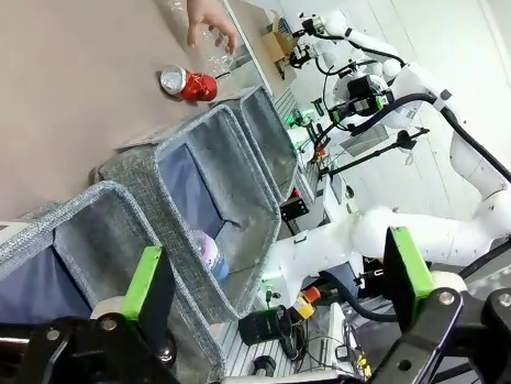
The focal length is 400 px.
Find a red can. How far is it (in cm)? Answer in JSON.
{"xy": [179, 83], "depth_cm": 66.5}
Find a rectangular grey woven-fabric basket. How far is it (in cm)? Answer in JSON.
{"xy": [213, 138], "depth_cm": 66.9}
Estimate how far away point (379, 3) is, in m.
3.29
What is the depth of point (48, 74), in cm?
42.0
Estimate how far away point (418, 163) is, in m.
3.25
